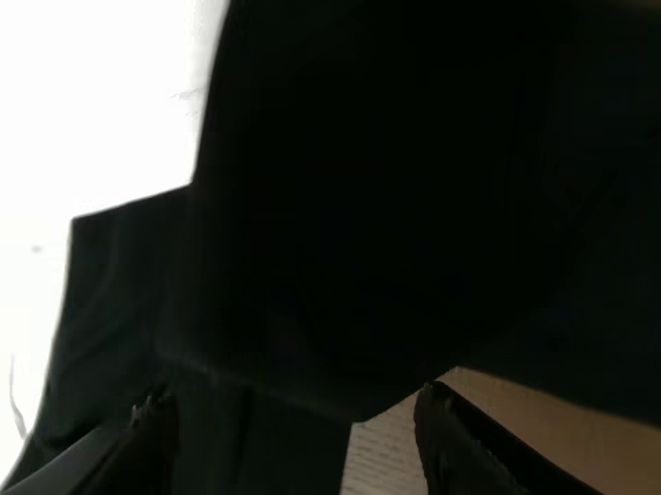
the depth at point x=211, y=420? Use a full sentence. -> Looking through the camera, point x=211, y=420 is about 14.3 centimeters away.
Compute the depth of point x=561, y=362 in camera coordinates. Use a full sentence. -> Point x=561, y=362 lies at roughly 14.2 centimeters from the camera.
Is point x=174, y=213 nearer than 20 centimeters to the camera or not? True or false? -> true
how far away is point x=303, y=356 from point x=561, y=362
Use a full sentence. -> The straight-line distance between point x=561, y=362 and point x=303, y=356 is 8.0 centimeters.
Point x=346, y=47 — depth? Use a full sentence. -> The range from the camera to point x=346, y=47 is 11.8 centimeters.
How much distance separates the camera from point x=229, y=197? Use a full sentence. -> From the viewpoint of this photo, point x=229, y=197 is 12.4 centimeters away.
